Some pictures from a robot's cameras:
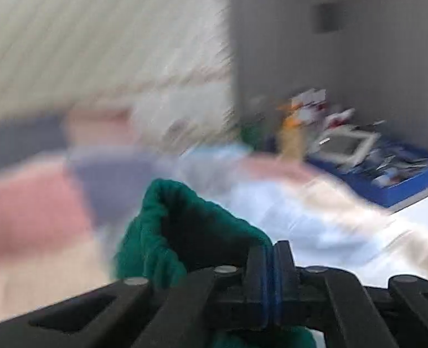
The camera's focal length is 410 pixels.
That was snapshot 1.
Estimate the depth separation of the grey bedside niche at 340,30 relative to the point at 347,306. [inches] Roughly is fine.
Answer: 45 inches.
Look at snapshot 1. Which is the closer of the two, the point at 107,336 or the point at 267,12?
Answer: The point at 107,336.
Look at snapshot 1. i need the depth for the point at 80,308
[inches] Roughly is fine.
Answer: 3 inches.
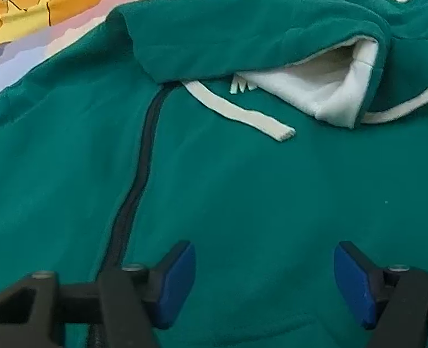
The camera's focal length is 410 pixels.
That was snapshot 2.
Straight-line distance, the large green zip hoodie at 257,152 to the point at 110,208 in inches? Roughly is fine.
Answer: 5 inches.
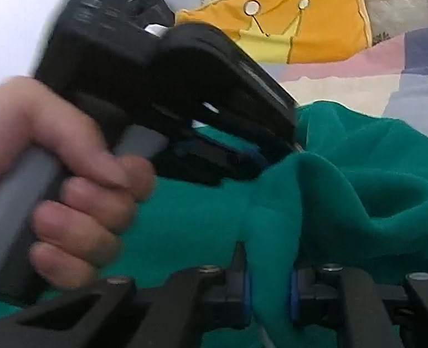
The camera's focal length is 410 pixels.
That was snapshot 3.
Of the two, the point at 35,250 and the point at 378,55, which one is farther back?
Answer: The point at 378,55.
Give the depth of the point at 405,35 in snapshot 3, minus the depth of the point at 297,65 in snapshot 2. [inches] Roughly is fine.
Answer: 15 inches.
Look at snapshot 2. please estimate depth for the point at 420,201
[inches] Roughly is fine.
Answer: 8 inches.
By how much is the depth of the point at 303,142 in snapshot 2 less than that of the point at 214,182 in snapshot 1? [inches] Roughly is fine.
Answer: 16 inches.
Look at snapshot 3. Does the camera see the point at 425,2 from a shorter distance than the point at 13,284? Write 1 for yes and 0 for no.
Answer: 0
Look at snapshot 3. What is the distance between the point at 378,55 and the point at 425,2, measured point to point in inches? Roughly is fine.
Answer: 13 inches.
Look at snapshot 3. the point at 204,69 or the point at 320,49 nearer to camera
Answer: The point at 204,69.
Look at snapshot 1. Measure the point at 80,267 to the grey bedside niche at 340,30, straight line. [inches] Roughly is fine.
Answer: 42 inches.
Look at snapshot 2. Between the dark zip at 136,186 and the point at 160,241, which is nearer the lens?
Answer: The point at 160,241.
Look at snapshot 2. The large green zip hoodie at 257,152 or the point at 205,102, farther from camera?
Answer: The point at 205,102.
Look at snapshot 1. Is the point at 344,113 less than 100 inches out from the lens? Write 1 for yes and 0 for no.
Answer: 1
